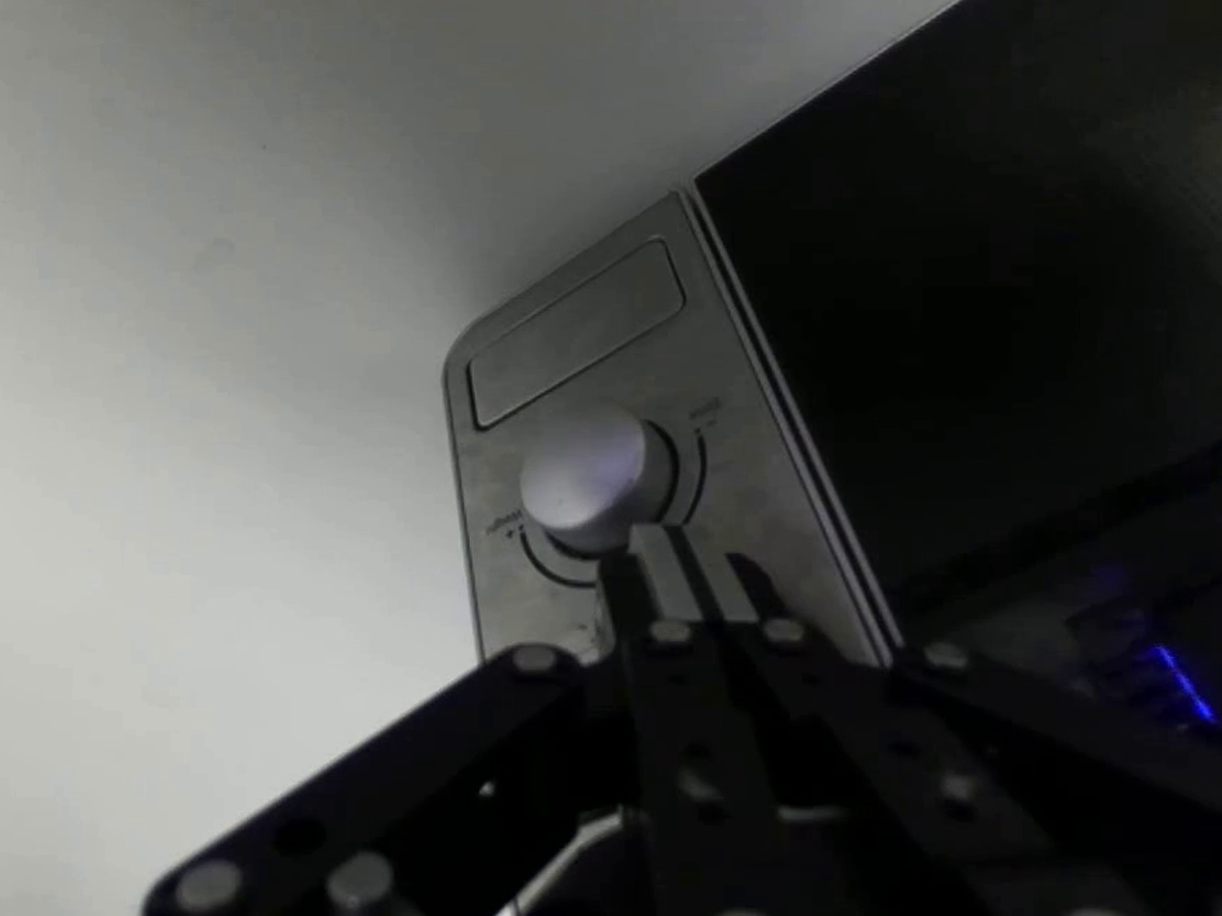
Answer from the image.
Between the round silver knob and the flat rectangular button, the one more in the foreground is the round silver knob.
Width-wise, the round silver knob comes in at 3.1 cm.
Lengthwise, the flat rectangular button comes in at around 5.9 cm.
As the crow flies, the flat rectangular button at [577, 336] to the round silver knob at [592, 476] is 5.0 cm.
